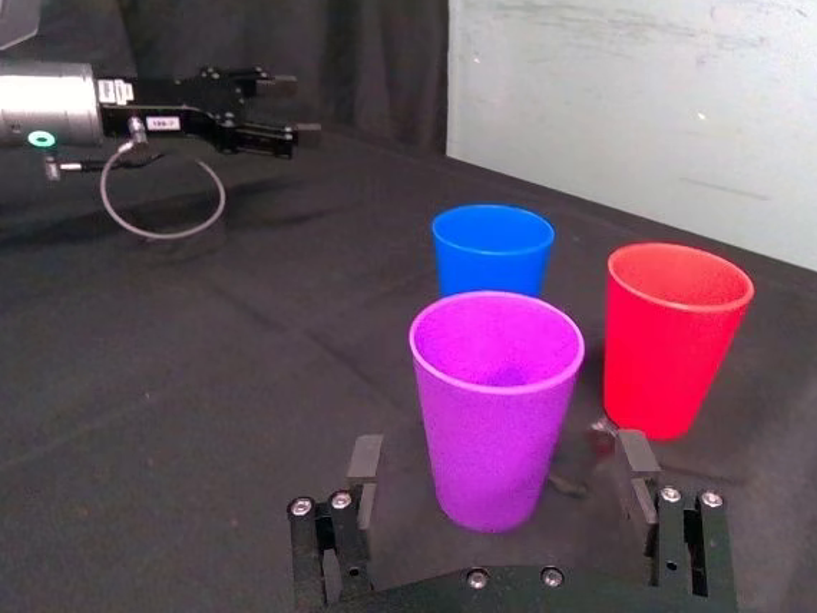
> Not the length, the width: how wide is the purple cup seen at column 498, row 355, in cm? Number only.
5.4
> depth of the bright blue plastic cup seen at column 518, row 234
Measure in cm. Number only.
32.5
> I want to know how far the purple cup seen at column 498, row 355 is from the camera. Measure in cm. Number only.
24.9
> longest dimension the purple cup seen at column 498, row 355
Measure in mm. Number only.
95
